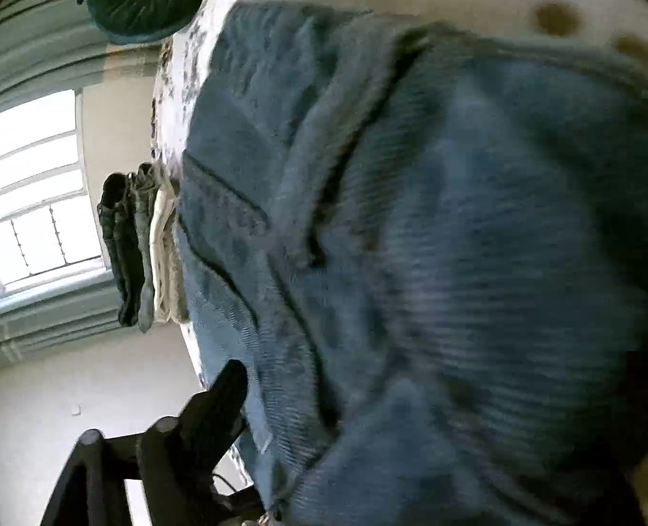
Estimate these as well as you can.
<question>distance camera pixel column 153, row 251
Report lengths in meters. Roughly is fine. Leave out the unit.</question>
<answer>0.54</answer>
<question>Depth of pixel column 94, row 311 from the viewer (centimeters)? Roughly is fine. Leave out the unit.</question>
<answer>166</answer>
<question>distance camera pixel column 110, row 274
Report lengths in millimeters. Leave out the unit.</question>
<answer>1652</answer>
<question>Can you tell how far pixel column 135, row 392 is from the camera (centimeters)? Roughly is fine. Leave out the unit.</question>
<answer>170</answer>
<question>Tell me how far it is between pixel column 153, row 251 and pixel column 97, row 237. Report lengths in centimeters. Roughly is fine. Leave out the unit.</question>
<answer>150</answer>
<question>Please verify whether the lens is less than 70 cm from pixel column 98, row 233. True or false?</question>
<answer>False.</answer>
